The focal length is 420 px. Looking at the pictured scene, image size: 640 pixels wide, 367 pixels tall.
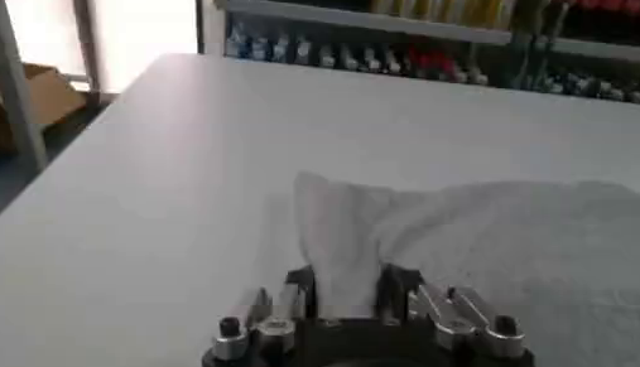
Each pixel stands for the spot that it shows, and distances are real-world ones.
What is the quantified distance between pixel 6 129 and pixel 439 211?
1.81m

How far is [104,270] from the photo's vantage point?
0.22 metres

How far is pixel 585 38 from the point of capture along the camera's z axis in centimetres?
125.9

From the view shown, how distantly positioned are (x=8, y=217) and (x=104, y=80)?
1.96 meters

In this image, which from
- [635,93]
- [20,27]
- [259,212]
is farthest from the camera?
[20,27]

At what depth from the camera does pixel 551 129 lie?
0.47 metres

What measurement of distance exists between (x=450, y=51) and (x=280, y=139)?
1273 millimetres

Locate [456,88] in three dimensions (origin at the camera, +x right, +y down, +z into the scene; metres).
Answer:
(0.180, -0.125, 0.542)

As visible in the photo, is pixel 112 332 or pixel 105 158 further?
pixel 105 158

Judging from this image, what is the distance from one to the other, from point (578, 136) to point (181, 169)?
1.382 ft

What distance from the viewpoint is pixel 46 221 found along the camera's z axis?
0.25 m

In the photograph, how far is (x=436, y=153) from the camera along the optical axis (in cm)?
38.2

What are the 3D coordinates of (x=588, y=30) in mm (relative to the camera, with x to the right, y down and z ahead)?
(847, -480, 1275)

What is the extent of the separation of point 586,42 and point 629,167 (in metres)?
1.07

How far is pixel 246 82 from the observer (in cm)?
47.3

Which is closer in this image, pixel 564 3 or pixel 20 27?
pixel 564 3

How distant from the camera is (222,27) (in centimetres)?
155.6

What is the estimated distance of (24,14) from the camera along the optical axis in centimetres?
181.7

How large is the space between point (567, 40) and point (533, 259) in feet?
4.12

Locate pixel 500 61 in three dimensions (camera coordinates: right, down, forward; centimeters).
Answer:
(58.6, -39.7, 132.7)

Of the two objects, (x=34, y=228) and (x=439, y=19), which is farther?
(x=439, y=19)

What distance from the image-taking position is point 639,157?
43.1 centimetres

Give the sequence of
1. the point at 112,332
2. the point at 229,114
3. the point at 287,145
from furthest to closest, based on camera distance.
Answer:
the point at 229,114 > the point at 287,145 > the point at 112,332
